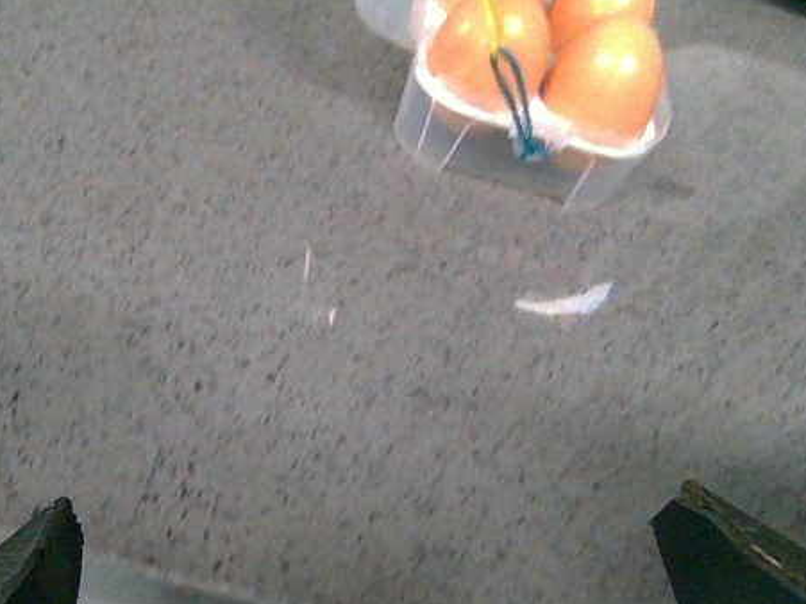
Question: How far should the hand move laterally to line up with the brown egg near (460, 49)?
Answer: 4.9 cm to the right

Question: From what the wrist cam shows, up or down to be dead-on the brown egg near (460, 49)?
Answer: Up

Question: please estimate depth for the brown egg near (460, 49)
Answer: 25.7 cm

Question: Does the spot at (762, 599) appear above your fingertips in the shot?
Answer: No

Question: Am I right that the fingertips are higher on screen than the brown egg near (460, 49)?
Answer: No

